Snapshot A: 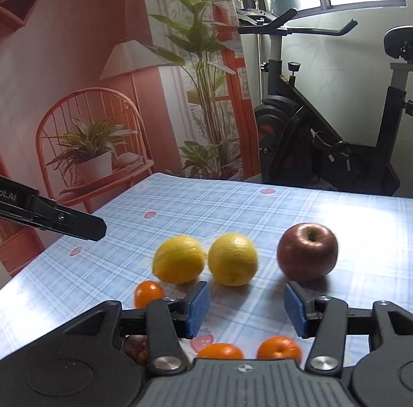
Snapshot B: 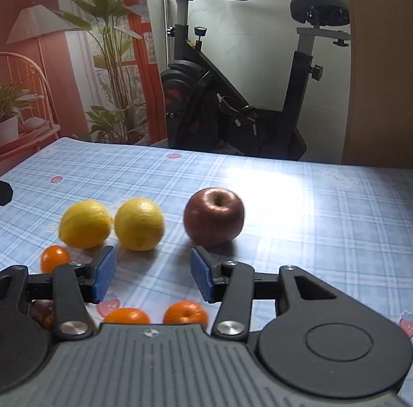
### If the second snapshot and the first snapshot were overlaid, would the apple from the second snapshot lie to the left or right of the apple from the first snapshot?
left

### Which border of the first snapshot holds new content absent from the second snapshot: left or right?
left

